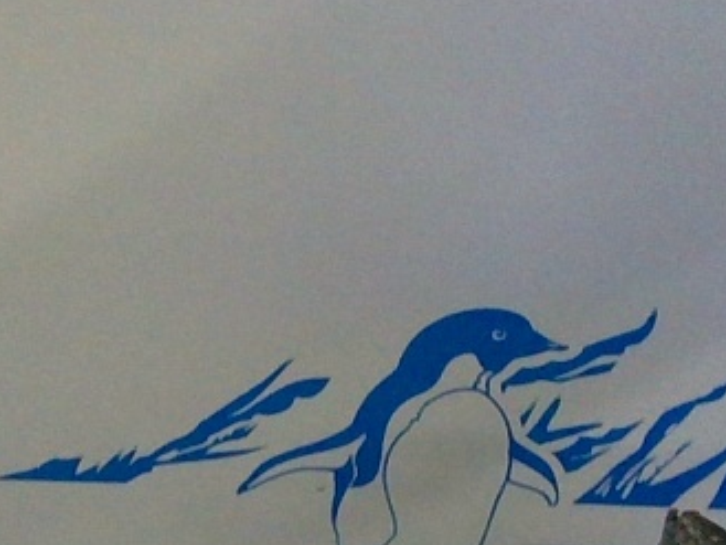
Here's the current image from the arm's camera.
(1) What's farther from the viewpoint: pixel [171, 104] or pixel [466, 506]?
Solution: pixel [466, 506]
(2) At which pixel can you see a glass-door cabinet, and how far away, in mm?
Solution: not visible
(3) I'd like to know which is nearer the camera: the penguin decal seen at [435, 475] or pixel [226, 159].
Solution: pixel [226, 159]
(4) Distance, pixel [722, 221] to pixel [168, 175] in mm?
Solution: approximately 150 mm
